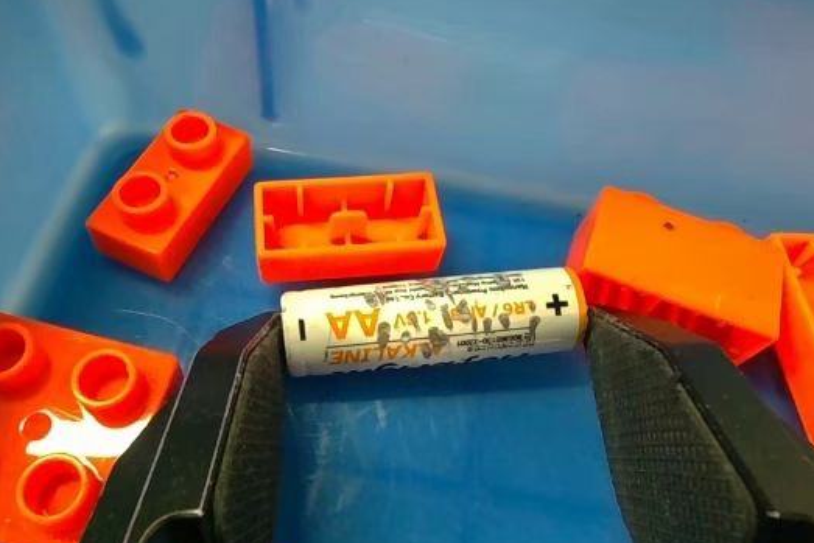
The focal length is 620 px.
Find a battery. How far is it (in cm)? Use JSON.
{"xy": [511, 313], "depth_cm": 10.5}
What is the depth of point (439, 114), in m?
0.130
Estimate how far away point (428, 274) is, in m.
0.124
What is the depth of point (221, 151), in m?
0.129
